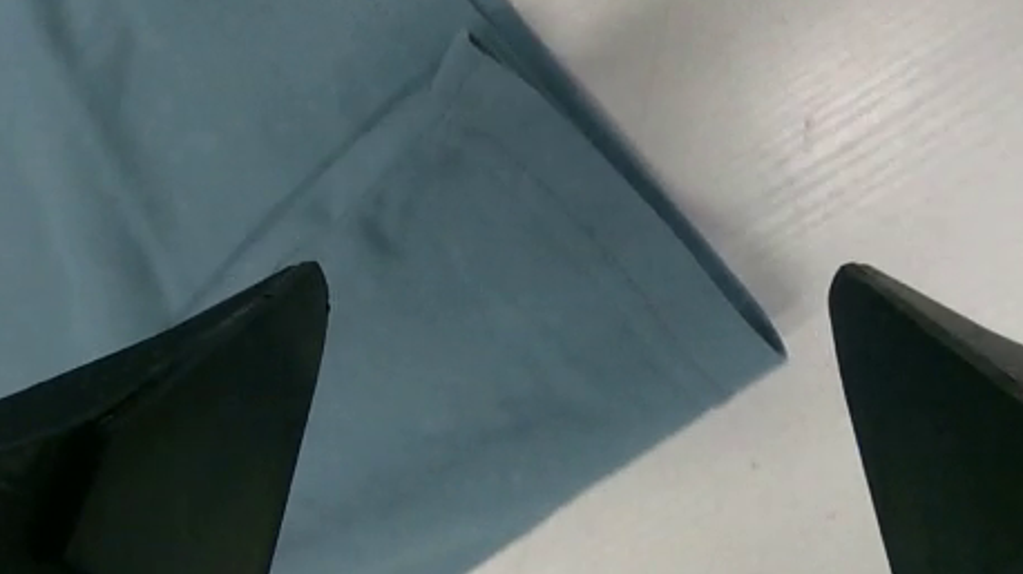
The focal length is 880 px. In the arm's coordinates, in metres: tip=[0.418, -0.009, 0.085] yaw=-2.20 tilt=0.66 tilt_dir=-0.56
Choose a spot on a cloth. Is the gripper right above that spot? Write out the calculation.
Cloth: at (168, 65)
Spot straight below the gripper: (595, 191)
Error right in the image ≈ -0.105 m
Error up in the image ≈ 0.031 m
Image right, in the arm's axes = (cos(yaw), sin(yaw)) = (cos(-2.20), sin(-2.20)) = (-0.589, -0.808)
Image up, in the arm's axes = (-sin(yaw), cos(yaw)) = (0.808, -0.589)
Move = error right * image right + error up * image up = -0.105 * (-0.589, -0.808) + 0.031 * (0.808, -0.589) = (0.087, 0.067) m
New position = tip + move = (0.418, -0.009) + (0.087, 0.067) = (0.505, 0.058) m
Length of the move = sqrt(0.087^2 + 0.067^2) = 0.110 m
Lined up (within 0.02 m)? 0.110 >= 0.02, so no
